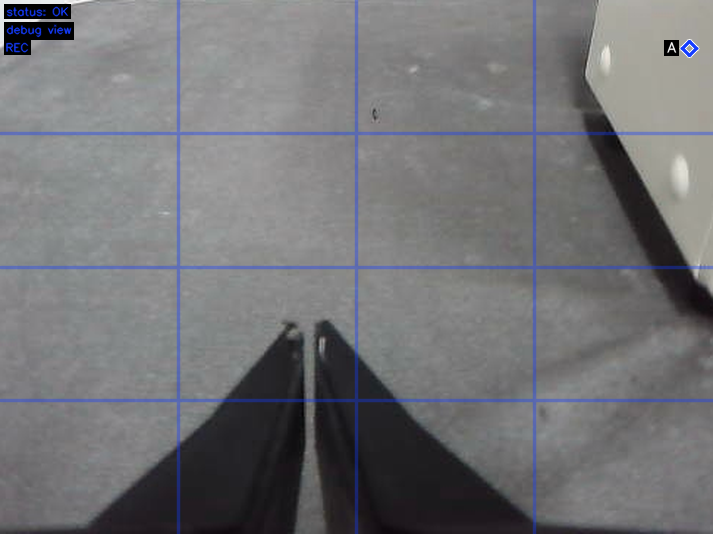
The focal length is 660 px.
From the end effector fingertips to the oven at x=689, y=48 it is 23.4 cm.
